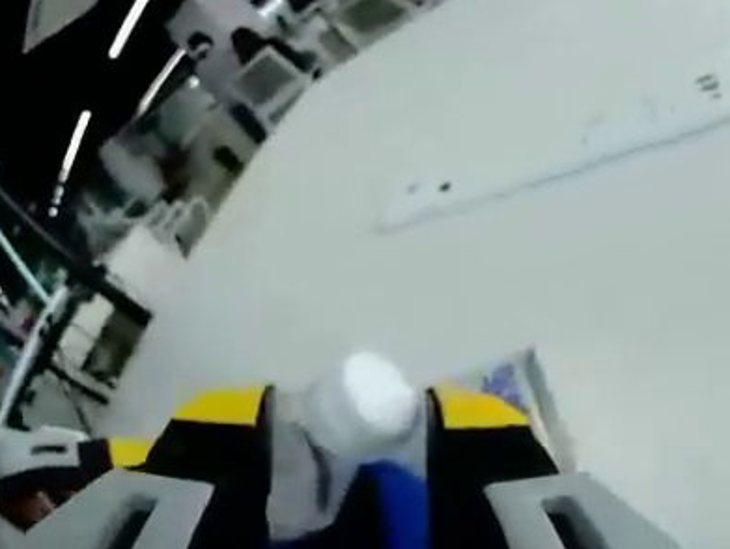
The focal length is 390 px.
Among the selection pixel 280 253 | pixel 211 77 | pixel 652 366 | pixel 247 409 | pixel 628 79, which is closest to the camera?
pixel 247 409

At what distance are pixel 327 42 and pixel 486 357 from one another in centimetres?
339.3

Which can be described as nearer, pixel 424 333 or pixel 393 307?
pixel 424 333

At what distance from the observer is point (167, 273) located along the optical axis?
1791mm

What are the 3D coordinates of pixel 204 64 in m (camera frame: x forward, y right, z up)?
(2.800, -1.359, 1.740)

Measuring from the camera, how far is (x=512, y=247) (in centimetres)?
20.2

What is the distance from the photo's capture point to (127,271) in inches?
64.97

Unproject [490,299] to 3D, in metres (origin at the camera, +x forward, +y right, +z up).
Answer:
(0.193, 0.063, -0.014)

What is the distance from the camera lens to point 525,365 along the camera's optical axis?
0.139 metres

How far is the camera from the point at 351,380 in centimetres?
11.3

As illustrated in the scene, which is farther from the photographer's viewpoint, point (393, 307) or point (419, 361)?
point (393, 307)

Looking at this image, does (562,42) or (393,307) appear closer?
(393,307)

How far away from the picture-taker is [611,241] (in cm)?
16.0

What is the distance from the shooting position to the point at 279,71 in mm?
2240

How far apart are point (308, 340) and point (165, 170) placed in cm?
481.6

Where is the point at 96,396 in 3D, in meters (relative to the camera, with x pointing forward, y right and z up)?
(1.302, -1.077, -0.551)

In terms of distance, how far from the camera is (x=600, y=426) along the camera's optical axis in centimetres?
12.1

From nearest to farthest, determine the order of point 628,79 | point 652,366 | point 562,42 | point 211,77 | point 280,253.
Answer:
point 652,366
point 628,79
point 562,42
point 280,253
point 211,77

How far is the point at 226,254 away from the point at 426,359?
379 millimetres

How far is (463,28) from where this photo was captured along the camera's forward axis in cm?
45.3

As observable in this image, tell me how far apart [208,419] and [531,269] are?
161mm

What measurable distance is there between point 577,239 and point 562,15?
28.6 centimetres

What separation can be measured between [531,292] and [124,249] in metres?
1.948
